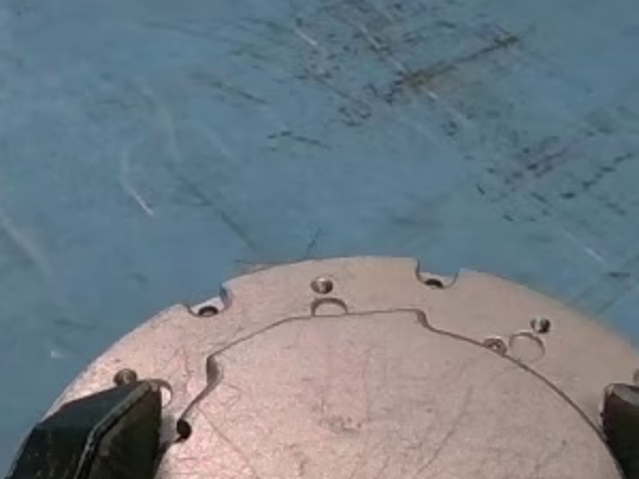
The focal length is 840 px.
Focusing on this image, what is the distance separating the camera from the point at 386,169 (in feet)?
0.686

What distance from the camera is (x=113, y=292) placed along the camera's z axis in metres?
0.170

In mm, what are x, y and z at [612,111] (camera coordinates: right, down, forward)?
(80, -34, 239)

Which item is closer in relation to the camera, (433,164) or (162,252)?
(162,252)

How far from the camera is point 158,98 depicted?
217 millimetres

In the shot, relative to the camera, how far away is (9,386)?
0.494 ft

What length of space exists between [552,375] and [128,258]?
9.8 cm

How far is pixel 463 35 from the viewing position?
0.848ft

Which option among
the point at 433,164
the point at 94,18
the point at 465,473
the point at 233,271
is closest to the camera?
the point at 465,473

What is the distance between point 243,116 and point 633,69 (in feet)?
0.391

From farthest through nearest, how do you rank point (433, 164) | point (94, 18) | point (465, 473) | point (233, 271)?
point (94, 18) → point (433, 164) → point (233, 271) → point (465, 473)

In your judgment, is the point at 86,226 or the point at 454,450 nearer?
the point at 454,450

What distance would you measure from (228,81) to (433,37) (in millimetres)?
66

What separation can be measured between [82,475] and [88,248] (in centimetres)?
10.8

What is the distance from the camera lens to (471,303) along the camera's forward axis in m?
0.120

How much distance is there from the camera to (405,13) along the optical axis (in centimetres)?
26.3

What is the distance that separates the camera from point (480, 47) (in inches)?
10.02

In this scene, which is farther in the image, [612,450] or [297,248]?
[297,248]

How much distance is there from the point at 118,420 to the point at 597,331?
68 millimetres

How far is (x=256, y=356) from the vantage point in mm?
104

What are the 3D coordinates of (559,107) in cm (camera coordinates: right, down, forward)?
(6.5, -3.5, 23.7)

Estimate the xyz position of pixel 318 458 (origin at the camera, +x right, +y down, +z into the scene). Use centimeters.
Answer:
(0.0, 2.5, 9.2)

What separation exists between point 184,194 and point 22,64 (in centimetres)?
6.5
